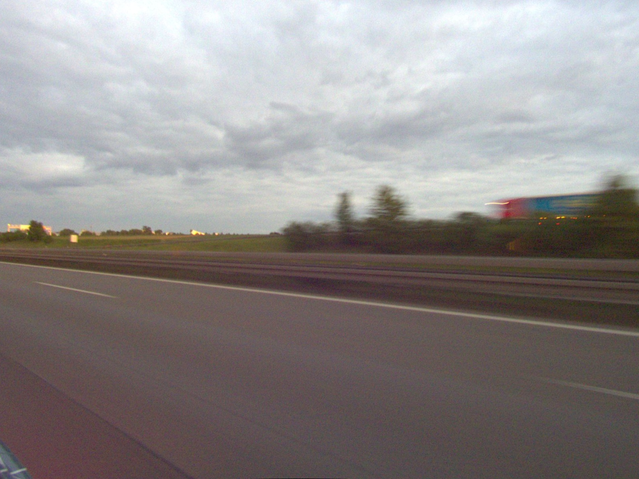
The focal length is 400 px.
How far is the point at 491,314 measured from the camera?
28.4ft

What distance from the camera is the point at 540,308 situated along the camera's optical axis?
356 inches

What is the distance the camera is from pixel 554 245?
34386 millimetres

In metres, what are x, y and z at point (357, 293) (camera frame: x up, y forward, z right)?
(-1.53, 11.65, 1.11)

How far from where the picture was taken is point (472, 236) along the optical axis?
131ft

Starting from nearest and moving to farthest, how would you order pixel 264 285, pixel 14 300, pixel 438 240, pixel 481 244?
pixel 14 300 < pixel 264 285 < pixel 481 244 < pixel 438 240

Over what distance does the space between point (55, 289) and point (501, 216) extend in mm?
36475

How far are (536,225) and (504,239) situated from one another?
297 centimetres

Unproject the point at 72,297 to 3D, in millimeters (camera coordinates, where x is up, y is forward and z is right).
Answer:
(-1624, 11052, -7028)

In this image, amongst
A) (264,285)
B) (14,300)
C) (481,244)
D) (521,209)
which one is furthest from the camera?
(521,209)

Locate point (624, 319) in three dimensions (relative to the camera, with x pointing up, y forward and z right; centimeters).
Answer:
(-152, 810, 597)

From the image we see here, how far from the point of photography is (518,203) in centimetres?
4742

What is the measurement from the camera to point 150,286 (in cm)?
1437

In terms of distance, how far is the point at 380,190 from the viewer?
43.5 meters

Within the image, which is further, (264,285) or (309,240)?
(309,240)

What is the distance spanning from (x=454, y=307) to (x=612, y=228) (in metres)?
26.3

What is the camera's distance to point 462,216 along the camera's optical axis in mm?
39270

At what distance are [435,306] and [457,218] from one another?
32.4 meters

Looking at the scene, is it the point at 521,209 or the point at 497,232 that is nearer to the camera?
the point at 497,232

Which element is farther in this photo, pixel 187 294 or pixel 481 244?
pixel 481 244

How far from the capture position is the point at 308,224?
166 feet

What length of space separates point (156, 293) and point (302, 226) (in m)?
39.6

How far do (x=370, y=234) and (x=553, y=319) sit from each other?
35206mm
